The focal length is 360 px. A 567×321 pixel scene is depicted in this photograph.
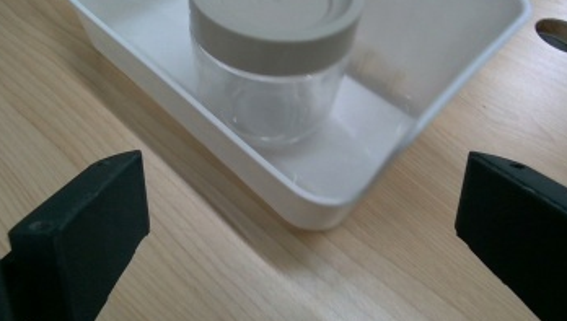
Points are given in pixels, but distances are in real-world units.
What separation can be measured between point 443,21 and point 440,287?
0.474 feet

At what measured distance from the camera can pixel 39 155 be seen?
0.647 ft

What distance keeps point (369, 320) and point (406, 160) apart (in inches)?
3.87

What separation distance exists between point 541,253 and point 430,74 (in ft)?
0.563

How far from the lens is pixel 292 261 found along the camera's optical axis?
0.591ft

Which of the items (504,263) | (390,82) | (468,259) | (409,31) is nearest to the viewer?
(504,263)

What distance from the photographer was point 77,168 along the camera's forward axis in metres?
0.195

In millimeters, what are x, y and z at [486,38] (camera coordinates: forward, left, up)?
(188, -107, 65)

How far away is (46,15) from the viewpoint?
0.262 metres

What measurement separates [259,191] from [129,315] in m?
0.082

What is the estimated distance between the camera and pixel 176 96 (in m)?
0.174

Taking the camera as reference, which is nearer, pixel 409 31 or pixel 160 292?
pixel 160 292

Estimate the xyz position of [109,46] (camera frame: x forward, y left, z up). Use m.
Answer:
(0.200, 0.101, 0.067)

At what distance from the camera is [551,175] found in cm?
22.8

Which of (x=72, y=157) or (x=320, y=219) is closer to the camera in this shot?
(x=320, y=219)

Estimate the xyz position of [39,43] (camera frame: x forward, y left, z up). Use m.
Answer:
(0.245, 0.177, 0.085)

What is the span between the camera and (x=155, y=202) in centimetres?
18.9

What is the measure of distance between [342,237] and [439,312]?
0.056 meters

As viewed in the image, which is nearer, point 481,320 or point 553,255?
point 553,255

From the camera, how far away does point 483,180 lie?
0.285 ft

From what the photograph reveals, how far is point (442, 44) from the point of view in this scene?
20.9 centimetres

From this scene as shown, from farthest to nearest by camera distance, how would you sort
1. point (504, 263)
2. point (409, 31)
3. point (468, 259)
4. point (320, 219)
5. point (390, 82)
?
1. point (390, 82)
2. point (409, 31)
3. point (468, 259)
4. point (320, 219)
5. point (504, 263)

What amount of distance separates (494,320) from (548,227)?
0.133m
